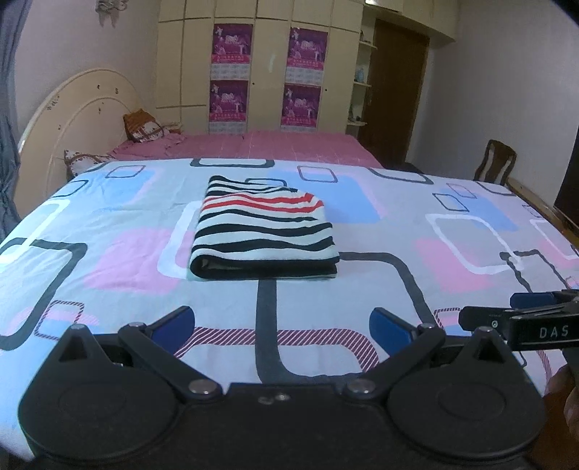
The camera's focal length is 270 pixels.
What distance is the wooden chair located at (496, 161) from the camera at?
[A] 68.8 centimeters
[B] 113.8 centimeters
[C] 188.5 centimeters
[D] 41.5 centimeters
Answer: C
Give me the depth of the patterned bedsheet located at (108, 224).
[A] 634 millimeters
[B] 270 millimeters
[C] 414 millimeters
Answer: C
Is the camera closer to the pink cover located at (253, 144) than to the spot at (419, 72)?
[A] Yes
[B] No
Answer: A
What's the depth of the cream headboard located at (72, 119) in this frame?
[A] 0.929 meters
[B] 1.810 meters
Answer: A
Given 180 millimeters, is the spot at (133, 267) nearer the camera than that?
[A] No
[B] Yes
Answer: A
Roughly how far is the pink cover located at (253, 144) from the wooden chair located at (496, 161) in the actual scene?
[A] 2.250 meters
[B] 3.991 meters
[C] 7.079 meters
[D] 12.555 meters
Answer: A
